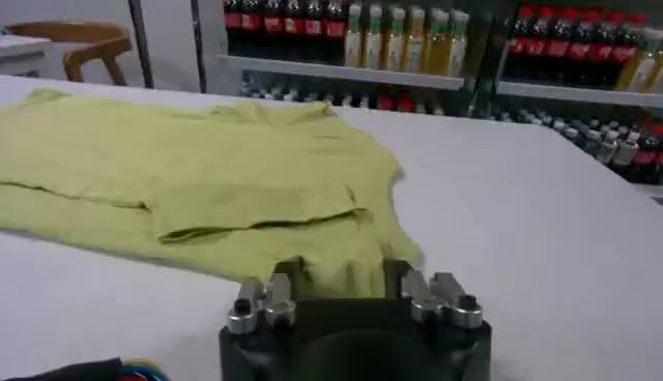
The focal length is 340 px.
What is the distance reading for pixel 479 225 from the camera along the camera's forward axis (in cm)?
29.9

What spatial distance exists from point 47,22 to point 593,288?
2156 mm

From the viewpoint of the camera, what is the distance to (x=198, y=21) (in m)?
1.108

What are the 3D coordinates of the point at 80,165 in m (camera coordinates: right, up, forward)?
(-0.256, 0.032, 0.340)

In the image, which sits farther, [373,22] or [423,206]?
[373,22]

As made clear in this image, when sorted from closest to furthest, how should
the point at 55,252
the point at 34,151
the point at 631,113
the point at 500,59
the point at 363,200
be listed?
the point at 55,252, the point at 363,200, the point at 34,151, the point at 500,59, the point at 631,113

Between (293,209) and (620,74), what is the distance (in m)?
1.428

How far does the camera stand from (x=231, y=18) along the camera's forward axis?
119.7 centimetres

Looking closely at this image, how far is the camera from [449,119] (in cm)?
55.8

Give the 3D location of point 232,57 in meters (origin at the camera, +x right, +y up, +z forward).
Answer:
(-0.370, 0.502, 1.229)

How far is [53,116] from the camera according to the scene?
446 mm

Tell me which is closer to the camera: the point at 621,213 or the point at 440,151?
the point at 621,213

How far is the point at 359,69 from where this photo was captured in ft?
3.953

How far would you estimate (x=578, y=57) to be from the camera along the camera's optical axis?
1.157m

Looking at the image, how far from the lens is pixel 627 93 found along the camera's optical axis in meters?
1.165

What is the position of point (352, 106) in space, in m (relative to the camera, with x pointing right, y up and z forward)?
(0.068, 0.361, 1.361)

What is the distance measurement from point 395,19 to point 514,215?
103.5cm

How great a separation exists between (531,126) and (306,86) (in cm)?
108.4

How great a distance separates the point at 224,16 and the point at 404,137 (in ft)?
3.562

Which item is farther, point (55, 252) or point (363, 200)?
point (363, 200)

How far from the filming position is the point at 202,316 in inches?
7.74

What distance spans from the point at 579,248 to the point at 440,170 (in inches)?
6.14

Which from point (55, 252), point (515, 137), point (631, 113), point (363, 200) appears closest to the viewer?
point (55, 252)
